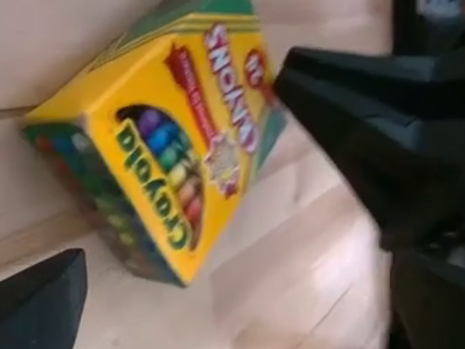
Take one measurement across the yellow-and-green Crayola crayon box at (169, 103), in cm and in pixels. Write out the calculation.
Real size ≈ 7.7 cm
Edge pixels: (116, 39), (245, 195)
Apparent size = √((245 - 116)² + (195 - 39)²) = 202 px
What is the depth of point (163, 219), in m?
0.149
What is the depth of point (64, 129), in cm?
12.4
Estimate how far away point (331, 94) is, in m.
0.173
